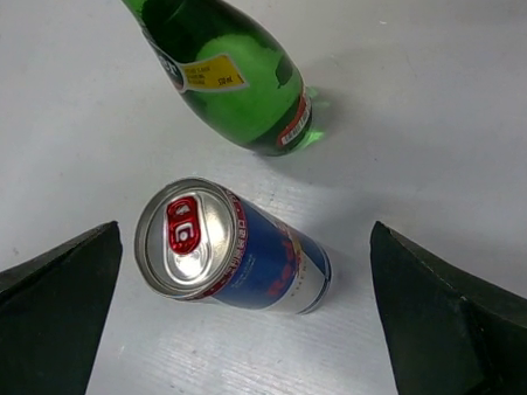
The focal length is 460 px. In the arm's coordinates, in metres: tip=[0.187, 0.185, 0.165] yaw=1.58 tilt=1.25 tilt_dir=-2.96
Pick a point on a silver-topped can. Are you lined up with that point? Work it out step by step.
Silver-topped can: pixel (207, 245)
Spot straight below the gripper: (368, 286)
Error right in the image ≈ -0.031 m
Error up in the image ≈ 0.004 m
Image right, in the arm's axes = (cos(yaw), sin(yaw)) = (cos(1.58), sin(1.58)) = (-0.009, 1.000)
Image up, in the arm's axes = (-sin(yaw), cos(yaw)) = (-1.000, -0.009)
Move = error right * image right + error up * image up = -0.031 * (-0.009, 1.000) + 0.004 * (-1.000, -0.009) = (-0.004, -0.031) m
Goal = tip + move = (0.187, 0.185) + (-0.004, -0.031) = (0.183, 0.154) m
Length of the move = sqrt((-0.004)^2 + (-0.031)^2) = 0.031 m
Lined up (within 0.02 m)? 0.031 >= 0.02, so no
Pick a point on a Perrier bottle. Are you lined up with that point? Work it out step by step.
Perrier bottle: pixel (233, 74)
Spot straight below the gripper: (368, 286)
Error right in the image ≈ -0.039 m
Error up in the image ≈ 0.103 m
Image right, in the arm's axes = (cos(yaw), sin(yaw)) = (cos(1.58), sin(1.58)) = (-0.009, 1.000)
Image up, in the arm's axes = (-sin(yaw), cos(yaw)) = (-1.000, -0.009)
Move = error right * image right + error up * image up = -0.039 * (-0.009, 1.000) + 0.103 * (-1.000, -0.009) = (-0.103, -0.040) m
Goal = tip + move = (0.187, 0.185) + (-0.103, -0.040) = (0.084, 0.145) m
Length of the move = sqrt((-0.103)^2 + (-0.040)^2) = 0.110 m
Lined up (within 0.02 m)? 0.110 >= 0.02, so no
